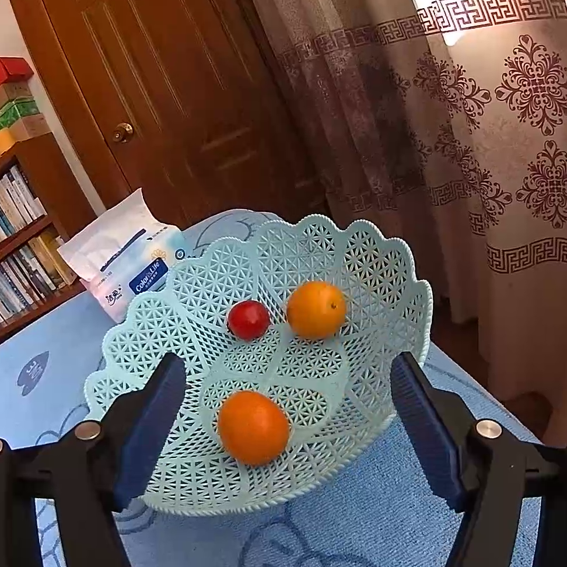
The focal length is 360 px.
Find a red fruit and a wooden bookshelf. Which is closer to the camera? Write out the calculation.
Red fruit: pixel (248, 320), depth ≈ 24.9 cm
Wooden bookshelf: pixel (37, 157), depth ≈ 92.1 cm
Compare the depths: 24.9 < 92.1
Answer: red fruit
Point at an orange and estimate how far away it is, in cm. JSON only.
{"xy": [251, 423], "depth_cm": 15.8}
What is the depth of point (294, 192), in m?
1.257
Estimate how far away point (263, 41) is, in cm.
101.4
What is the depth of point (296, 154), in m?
1.201
